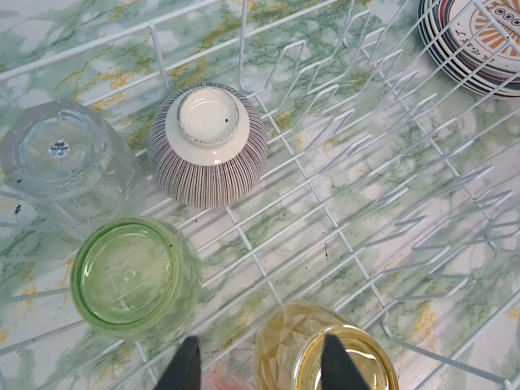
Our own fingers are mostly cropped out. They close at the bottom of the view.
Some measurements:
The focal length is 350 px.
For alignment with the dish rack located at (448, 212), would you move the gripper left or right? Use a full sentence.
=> In the photo, the dish rack is found to the right of the gripper.
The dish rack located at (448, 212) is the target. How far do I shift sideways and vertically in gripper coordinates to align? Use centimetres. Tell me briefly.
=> Move 20.8 centimetres to the right and 13.3 centimetres down.
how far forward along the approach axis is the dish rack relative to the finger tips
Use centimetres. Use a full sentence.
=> Only counting the approach direction, the dish rack is forward of the fingertip plane by 24.4 centimetres.
